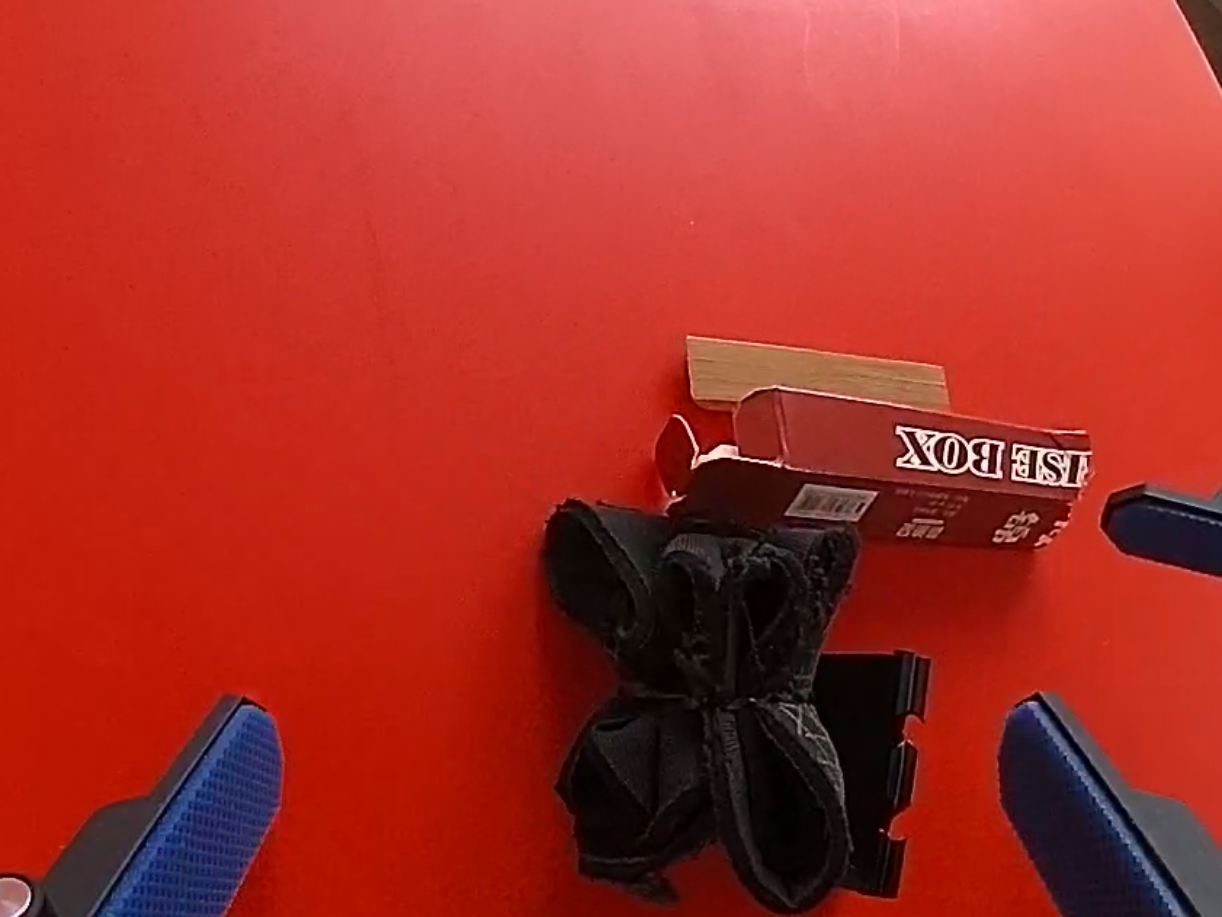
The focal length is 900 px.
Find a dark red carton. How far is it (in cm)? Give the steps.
Position in the image: (923, 484)
Edge pixels: (866, 536), (882, 402)
Size in the image = sqrt((882 - 866)^2 + (536 - 402)^2) = 135 px
Actual size: about 2.5 cm
Depth = focal length * actual size / size in the image = 900 * 2.5 / 135 = 16.7 cm
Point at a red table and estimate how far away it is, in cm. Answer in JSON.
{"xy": [196, 135], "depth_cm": 13.4}
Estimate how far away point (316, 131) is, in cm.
14.3
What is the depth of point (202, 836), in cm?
8.7
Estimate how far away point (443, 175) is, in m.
0.151
